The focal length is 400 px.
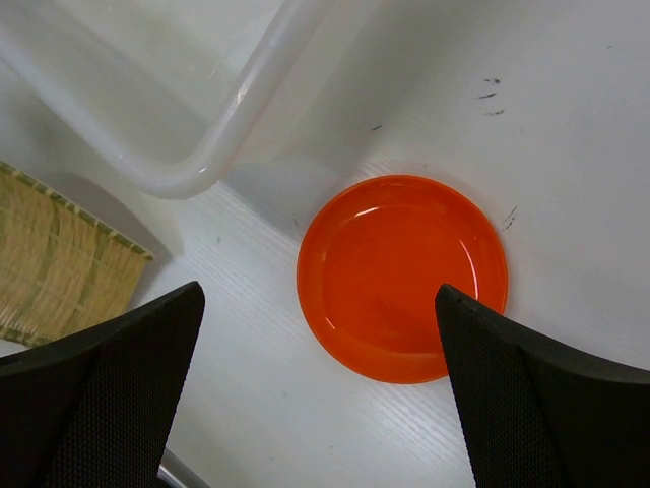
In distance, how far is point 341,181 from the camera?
0.310m

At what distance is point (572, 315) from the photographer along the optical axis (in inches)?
10.72

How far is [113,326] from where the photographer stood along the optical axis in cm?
10.0

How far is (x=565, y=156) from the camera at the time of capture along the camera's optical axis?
0.269 meters

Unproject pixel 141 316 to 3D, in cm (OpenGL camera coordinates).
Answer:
(-5.2, -2.0, -10.6)

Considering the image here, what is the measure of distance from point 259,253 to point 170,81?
0.557 feet

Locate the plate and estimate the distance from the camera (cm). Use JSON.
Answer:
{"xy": [402, 276], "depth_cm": 29.6}

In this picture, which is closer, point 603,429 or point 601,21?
point 603,429

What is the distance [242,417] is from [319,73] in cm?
29.3

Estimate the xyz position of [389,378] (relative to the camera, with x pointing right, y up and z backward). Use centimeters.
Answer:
(4.1, -10.1, -29.3)

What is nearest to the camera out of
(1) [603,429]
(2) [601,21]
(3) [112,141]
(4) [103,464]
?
(1) [603,429]

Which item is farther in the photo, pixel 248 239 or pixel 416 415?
pixel 248 239

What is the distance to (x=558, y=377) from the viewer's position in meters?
0.068

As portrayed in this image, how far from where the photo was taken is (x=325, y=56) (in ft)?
1.012

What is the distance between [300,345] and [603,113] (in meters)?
0.275

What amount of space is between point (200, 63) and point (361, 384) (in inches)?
11.67

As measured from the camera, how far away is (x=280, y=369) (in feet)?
1.086

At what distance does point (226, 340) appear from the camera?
0.343 m
